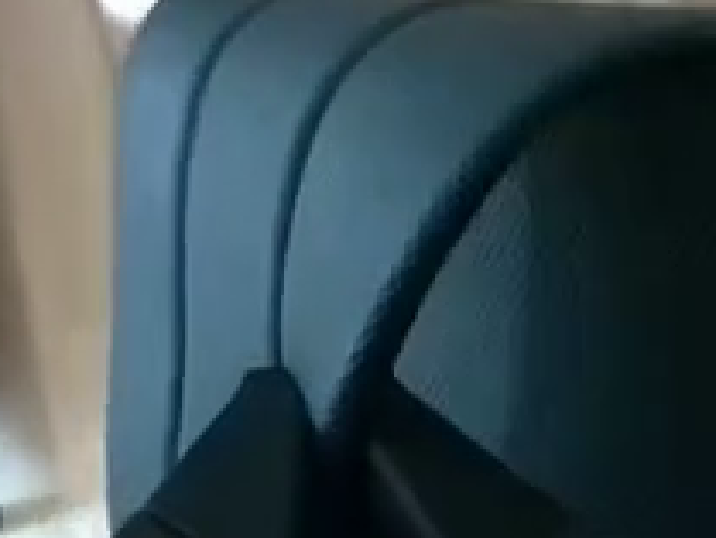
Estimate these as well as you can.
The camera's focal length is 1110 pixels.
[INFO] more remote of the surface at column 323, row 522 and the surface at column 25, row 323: the surface at column 25, row 323
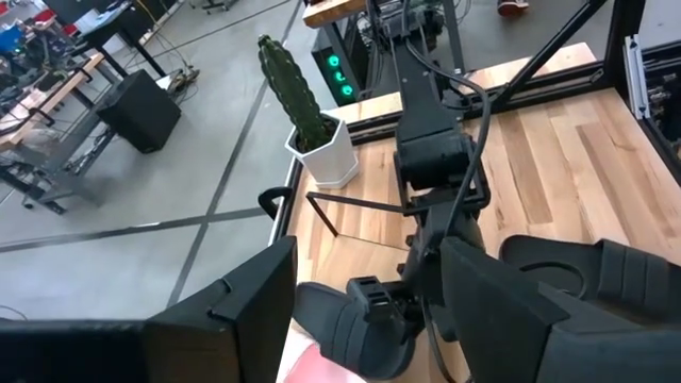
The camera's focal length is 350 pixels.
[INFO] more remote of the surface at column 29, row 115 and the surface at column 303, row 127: the surface at column 29, row 115
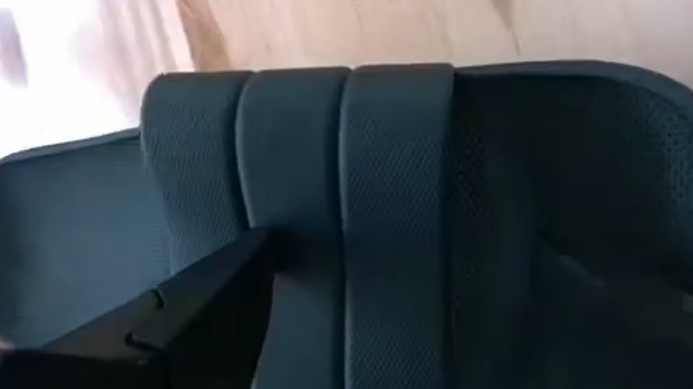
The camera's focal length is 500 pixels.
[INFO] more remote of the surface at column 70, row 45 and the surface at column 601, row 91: the surface at column 70, row 45
